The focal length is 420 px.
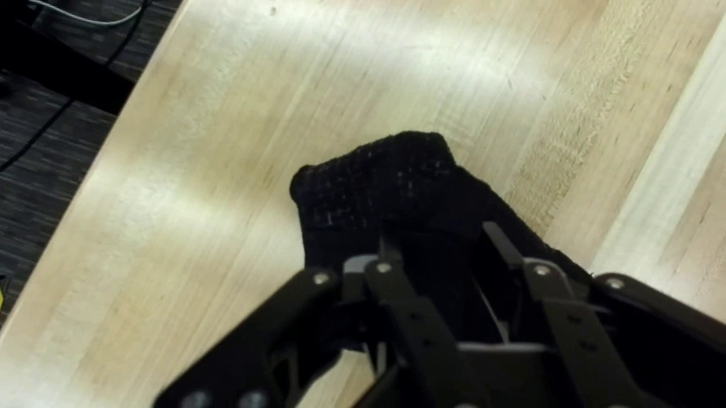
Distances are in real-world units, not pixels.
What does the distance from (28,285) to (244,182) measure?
13.6 cm

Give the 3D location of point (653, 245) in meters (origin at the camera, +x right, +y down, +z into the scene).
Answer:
(0.143, 0.020, 0.206)

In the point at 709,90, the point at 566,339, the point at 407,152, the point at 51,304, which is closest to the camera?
the point at 566,339

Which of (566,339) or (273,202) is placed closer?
(566,339)

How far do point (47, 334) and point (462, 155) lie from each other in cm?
24.6

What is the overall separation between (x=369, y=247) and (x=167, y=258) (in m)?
0.121

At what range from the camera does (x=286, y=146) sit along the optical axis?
22.5 cm

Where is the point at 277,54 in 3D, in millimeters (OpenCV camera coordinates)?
(-47, -82, 229)

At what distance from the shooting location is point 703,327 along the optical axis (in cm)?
10.4

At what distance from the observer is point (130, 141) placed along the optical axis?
0.232m

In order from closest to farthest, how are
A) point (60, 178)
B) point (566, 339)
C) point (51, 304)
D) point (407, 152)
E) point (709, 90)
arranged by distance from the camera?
point (566, 339)
point (407, 152)
point (709, 90)
point (51, 304)
point (60, 178)

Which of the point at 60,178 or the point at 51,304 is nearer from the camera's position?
the point at 51,304

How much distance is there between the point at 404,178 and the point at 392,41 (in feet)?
0.316

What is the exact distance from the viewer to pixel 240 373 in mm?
86

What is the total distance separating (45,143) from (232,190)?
1411mm

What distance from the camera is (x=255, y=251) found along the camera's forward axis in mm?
222

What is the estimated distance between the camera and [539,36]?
0.217 meters

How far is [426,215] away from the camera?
0.525 feet

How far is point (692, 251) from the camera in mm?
204

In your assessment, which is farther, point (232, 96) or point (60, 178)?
point (60, 178)

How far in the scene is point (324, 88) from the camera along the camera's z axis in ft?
0.739

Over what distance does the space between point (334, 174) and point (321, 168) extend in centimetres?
1.1

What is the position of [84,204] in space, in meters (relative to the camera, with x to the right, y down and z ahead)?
(-0.155, 0.000, 0.232)
